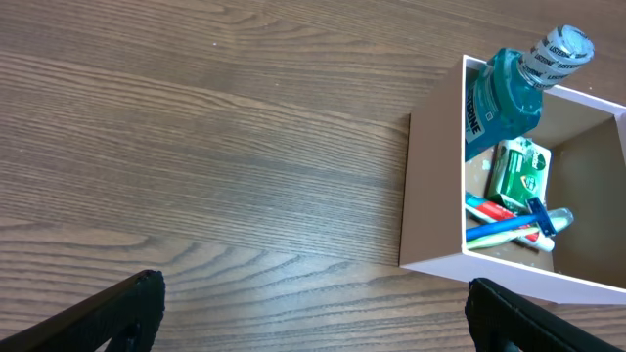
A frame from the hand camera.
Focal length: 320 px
How much more must the gripper move forward for its fingers to be level with the bottle? In cm, please. Format: JSON
Answer: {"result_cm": 18.6}
sideways move needed to align with the bottle? In cm, please. Format: JSON Positive means right.
Answer: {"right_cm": 16.0}
